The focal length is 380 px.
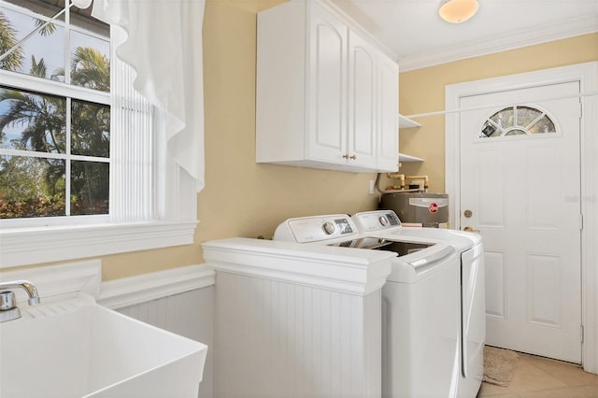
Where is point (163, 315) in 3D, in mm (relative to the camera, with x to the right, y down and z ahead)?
(-536, 458, 1492)

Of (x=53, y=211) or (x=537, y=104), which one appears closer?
(x=53, y=211)

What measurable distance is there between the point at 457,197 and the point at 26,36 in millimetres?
3068

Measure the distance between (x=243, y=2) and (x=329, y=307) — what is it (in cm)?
151

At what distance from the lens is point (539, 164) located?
2906 mm

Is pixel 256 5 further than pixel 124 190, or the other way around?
pixel 256 5

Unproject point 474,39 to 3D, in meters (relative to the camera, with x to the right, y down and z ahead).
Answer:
(1.41, -1.28, 3.04)

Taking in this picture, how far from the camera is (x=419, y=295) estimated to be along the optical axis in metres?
1.41

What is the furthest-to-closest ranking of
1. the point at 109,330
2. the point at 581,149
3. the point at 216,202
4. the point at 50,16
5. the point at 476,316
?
the point at 581,149 > the point at 476,316 > the point at 216,202 > the point at 50,16 > the point at 109,330

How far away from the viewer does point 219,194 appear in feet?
5.69

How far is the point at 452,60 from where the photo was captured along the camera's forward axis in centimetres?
324

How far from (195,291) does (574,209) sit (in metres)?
2.73

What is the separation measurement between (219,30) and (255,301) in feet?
3.97

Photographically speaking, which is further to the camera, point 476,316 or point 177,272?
point 476,316

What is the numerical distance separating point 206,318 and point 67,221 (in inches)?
26.4

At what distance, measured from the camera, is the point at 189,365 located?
79cm

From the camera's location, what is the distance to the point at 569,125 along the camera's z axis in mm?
2797

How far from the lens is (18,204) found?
1.23m

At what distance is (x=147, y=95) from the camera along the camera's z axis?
4.35ft

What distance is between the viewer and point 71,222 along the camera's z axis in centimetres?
133

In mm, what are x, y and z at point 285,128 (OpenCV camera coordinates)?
(-66, -344, 1845)

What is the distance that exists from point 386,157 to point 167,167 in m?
1.49

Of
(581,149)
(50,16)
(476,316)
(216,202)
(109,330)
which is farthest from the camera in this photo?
(581,149)
